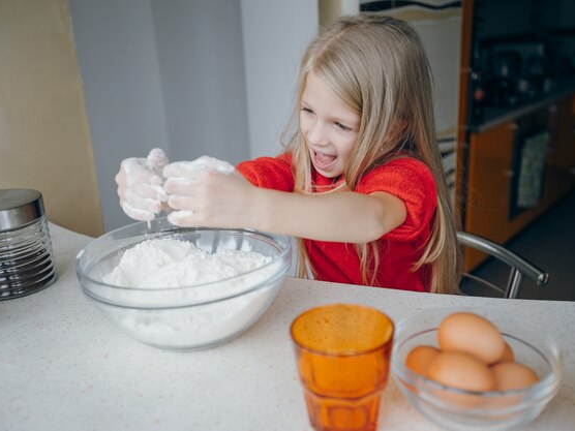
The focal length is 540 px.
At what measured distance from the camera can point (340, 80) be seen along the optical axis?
1109 mm

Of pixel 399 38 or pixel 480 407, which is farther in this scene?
pixel 399 38

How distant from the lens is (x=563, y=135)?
3.75 meters

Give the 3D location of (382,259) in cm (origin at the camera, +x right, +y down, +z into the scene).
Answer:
(22, 11, 128)

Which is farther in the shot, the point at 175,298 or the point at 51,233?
the point at 51,233

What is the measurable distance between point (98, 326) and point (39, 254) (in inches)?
9.9

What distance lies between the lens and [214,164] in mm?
778

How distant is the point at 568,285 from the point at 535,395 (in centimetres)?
265

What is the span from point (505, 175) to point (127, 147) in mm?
2081

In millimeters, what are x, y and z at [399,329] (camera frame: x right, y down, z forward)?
(148, 150, 712)

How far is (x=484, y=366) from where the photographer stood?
59cm

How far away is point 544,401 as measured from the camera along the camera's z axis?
0.58 m

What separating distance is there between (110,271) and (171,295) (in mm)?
261

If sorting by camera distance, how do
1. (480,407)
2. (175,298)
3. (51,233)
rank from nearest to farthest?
(480,407), (175,298), (51,233)

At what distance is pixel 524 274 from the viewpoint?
126 cm

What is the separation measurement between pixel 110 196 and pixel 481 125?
71.0 inches

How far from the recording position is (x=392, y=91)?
1135 millimetres

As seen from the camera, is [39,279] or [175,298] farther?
[39,279]

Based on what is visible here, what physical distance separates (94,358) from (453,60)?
2.27 m

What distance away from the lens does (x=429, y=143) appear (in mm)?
1236

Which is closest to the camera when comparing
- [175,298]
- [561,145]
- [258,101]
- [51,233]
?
[175,298]

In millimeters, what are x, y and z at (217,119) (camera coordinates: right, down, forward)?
(-308, -425, 2411)

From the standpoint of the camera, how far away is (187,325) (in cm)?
76
